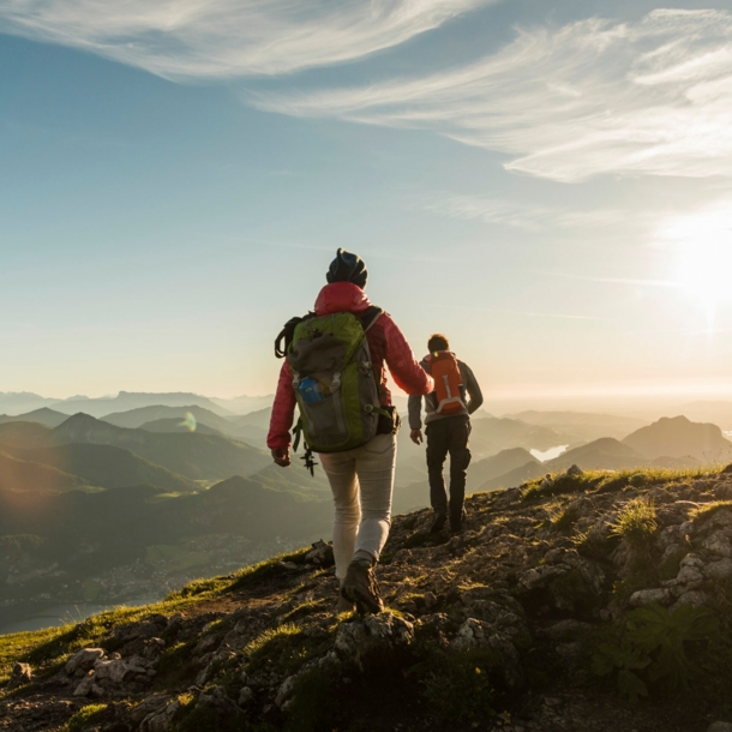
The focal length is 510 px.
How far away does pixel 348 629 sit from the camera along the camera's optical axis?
5.15 metres

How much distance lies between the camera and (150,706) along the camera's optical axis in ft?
17.6

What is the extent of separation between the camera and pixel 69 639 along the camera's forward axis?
404 inches

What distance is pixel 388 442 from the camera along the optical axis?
5844 mm

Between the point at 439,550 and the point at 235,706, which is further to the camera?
the point at 439,550

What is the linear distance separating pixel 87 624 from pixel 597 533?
10474 millimetres

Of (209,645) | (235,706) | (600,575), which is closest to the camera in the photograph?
(235,706)

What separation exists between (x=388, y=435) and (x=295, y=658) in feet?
8.29

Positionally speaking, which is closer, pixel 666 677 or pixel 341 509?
pixel 666 677

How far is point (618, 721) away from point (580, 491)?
8017mm

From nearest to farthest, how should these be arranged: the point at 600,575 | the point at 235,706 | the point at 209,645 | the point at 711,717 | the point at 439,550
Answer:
the point at 711,717 → the point at 235,706 → the point at 600,575 → the point at 209,645 → the point at 439,550

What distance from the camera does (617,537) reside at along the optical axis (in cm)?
667

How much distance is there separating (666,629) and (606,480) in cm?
718

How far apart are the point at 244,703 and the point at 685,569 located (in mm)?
4620

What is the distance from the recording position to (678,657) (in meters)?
4.35

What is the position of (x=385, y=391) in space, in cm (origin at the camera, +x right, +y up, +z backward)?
(23, -30, -597)

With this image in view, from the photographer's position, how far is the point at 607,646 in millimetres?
4699

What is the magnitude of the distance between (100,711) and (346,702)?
9.97ft

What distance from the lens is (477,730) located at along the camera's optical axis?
4273 millimetres

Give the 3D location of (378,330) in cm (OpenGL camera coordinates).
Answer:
(15, 41, -587)

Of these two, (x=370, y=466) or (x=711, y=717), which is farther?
(x=370, y=466)

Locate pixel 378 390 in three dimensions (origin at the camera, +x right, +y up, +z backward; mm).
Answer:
(144, -281, -5805)

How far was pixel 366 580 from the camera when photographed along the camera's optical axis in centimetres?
545
